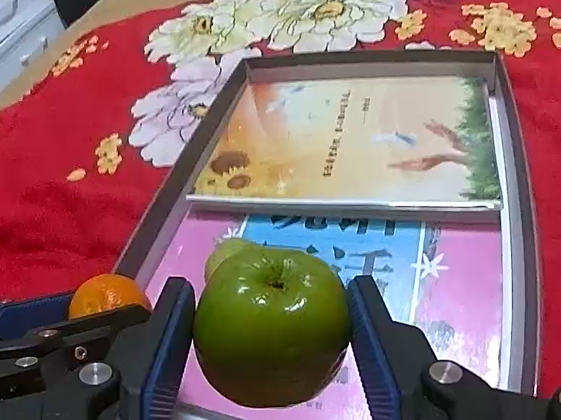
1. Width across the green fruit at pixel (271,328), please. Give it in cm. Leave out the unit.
4.0
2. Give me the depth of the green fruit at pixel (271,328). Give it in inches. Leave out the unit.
4.0
